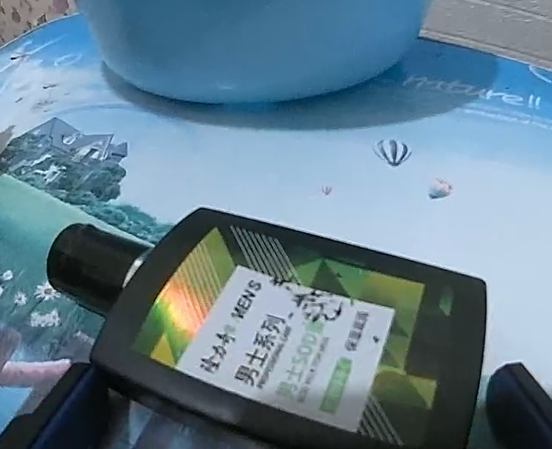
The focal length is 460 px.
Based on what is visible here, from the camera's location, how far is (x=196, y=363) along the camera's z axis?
0.318 feet

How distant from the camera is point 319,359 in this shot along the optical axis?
0.316 feet

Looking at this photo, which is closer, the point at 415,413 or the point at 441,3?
the point at 415,413

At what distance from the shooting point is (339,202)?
0.550ft

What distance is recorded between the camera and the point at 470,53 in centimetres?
27.1

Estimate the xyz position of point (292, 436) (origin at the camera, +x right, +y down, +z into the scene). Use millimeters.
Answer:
(3, 43, 85)

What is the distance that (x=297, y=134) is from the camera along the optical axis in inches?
7.90

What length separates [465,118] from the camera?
0.210m

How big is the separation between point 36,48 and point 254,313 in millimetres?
344

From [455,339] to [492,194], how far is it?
93 millimetres

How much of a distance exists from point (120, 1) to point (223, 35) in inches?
1.85

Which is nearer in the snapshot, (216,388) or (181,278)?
(216,388)

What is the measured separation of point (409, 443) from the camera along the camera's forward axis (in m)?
0.081

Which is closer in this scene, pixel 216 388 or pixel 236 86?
pixel 216 388

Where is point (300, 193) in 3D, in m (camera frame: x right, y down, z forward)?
(0.009, -0.012, 0.172)

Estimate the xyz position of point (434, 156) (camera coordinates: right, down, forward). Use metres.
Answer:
(0.068, -0.029, 0.187)

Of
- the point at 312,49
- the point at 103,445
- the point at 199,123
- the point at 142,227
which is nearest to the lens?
the point at 103,445

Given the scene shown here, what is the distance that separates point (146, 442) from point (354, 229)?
0.320 ft

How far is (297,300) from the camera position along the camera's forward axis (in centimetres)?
10.9

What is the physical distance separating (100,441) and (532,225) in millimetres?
164

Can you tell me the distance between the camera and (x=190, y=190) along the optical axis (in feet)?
0.577

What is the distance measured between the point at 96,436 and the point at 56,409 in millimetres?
22

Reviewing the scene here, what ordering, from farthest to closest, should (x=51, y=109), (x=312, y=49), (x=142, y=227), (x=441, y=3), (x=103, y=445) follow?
(x=441, y=3)
(x=51, y=109)
(x=312, y=49)
(x=142, y=227)
(x=103, y=445)
